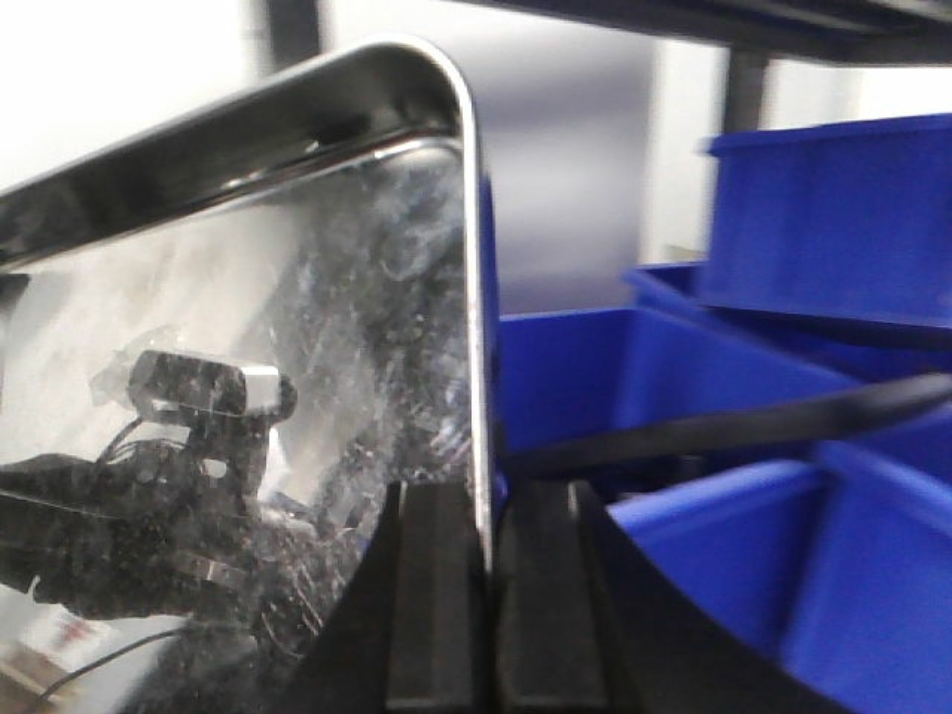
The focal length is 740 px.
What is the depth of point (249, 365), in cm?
20.6
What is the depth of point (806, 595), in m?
0.515
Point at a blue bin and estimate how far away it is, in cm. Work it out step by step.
Pixel: (835, 214)
Edge pixels: (824, 127), (824, 319)
Apparent size = 319 - 127 = 192 px
Physical size ~ 17.0 cm
Depth = focal length * physical size / apparent size = 740 * 17.0 / 192 = 65.5 cm
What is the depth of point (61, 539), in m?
0.235
